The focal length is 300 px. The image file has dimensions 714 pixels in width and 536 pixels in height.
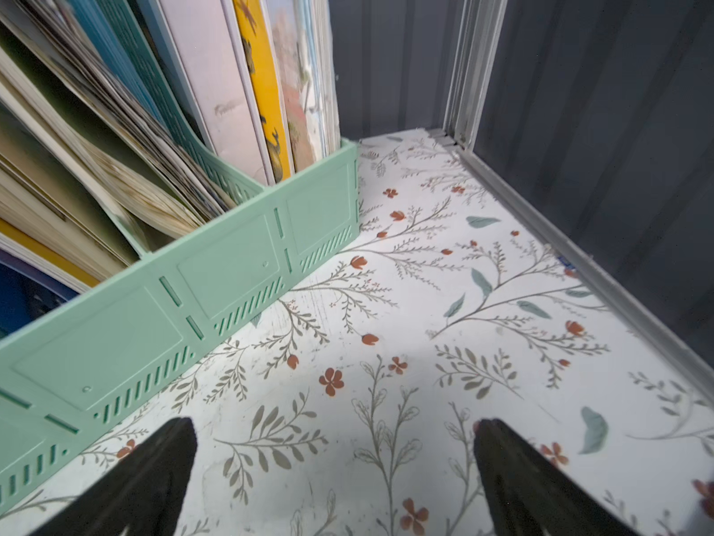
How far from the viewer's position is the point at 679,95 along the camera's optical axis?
0.222 meters

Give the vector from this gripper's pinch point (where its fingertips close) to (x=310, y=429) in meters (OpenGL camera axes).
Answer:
(-0.023, -0.043, -0.088)

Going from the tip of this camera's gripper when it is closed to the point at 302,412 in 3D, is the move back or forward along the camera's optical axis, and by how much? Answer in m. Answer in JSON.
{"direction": "forward", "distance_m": 0.095}

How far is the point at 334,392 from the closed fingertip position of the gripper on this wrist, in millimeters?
107

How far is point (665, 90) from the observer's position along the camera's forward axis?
0.228m

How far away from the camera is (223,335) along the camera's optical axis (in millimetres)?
221

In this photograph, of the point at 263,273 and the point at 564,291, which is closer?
the point at 263,273

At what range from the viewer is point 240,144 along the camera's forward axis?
0.246 meters

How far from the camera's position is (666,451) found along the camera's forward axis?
0.177m

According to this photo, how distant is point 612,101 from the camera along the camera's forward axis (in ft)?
0.863

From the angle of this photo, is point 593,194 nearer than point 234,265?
No

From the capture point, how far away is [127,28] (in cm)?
18.4

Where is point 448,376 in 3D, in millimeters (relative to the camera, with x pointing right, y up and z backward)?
(60, -67, -206)

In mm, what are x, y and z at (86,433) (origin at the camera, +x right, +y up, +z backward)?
(-165, -94, -173)

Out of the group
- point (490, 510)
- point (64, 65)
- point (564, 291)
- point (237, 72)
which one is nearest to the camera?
point (490, 510)

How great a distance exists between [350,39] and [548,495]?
46.8 centimetres

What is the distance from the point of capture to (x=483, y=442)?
95 millimetres

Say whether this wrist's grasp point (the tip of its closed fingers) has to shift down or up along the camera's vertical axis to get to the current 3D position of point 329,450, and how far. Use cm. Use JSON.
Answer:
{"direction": "down", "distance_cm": 5.0}

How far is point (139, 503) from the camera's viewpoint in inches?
2.69

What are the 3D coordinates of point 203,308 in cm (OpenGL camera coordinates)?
(-10.5, -2.5, -19.7)

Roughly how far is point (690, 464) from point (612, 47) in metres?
0.278

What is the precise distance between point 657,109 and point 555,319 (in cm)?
16.2

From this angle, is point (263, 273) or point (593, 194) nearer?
point (263, 273)

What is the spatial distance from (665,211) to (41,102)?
39.8 centimetres

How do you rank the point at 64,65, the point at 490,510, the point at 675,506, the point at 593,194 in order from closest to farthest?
the point at 490,510
the point at 64,65
the point at 675,506
the point at 593,194

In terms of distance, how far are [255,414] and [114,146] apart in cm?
18.0

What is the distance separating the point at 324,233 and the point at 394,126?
0.995 ft
